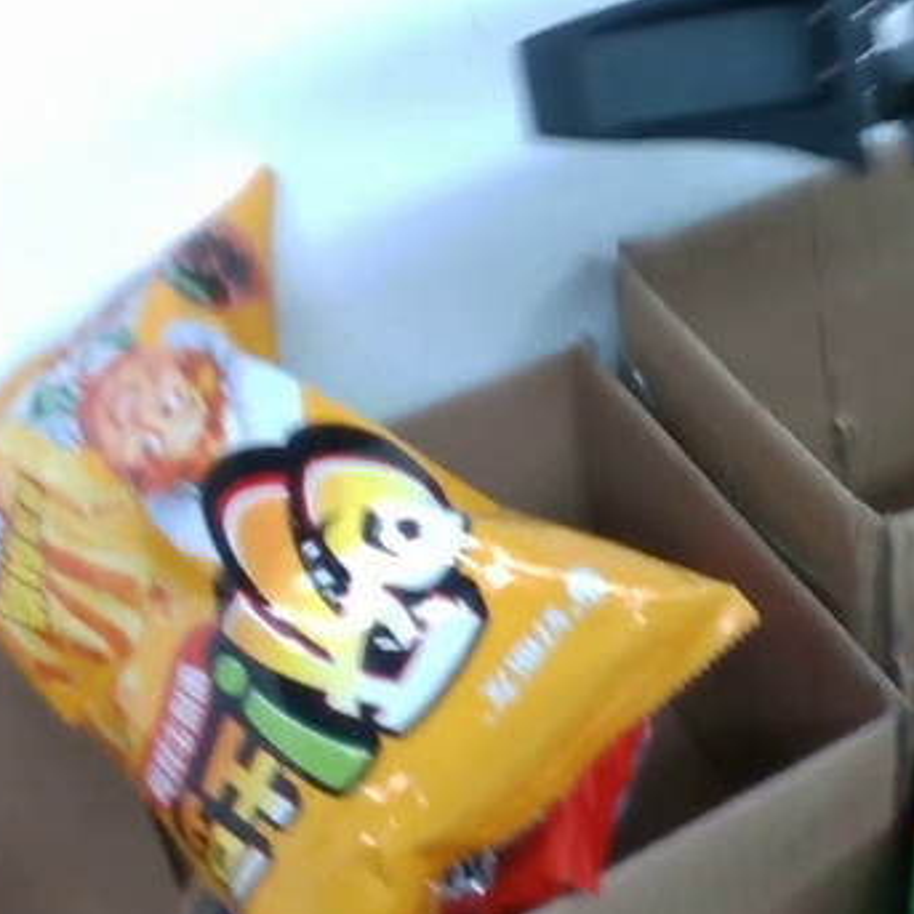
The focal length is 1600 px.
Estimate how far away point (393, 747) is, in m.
0.42
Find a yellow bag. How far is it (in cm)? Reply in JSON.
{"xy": [313, 664], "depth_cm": 41.8}
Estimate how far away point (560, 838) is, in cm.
43.1
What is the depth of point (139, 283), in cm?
46.8
